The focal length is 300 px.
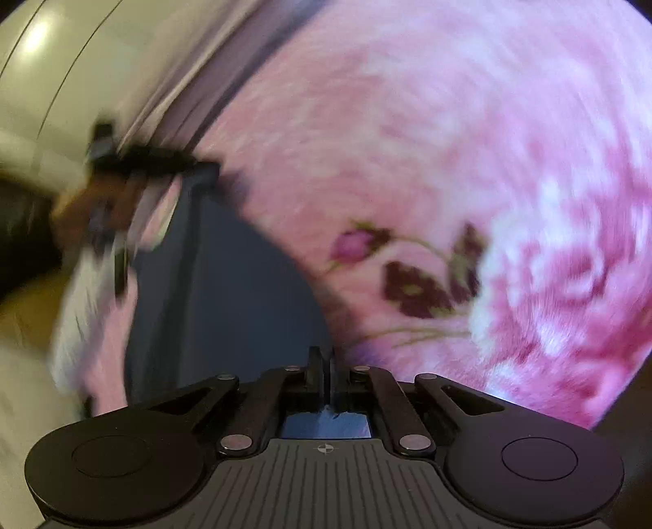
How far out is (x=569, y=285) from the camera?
12.7 centimetres

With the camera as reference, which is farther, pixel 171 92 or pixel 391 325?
pixel 171 92

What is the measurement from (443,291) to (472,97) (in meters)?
0.177

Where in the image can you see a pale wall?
(52, 81)

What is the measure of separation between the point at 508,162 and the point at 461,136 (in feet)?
0.158

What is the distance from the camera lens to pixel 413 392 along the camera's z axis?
0.281ft

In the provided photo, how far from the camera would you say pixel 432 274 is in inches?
7.29

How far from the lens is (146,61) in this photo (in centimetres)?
50.1

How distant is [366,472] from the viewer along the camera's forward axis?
4.9 centimetres

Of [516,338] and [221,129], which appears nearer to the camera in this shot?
[516,338]

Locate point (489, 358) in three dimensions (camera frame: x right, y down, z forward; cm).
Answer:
(9.3, 4.2, 14.6)

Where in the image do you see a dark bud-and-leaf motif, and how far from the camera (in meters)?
(407, 276), 0.196 meters

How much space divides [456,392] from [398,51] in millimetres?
387

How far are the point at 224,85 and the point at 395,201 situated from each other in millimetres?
637

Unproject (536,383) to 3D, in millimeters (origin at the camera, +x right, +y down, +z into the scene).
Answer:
(113, 53, 124)

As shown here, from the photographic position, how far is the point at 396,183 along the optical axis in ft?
0.745

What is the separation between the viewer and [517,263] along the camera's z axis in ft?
0.494

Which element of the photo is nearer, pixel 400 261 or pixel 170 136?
pixel 400 261

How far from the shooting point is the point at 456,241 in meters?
0.181
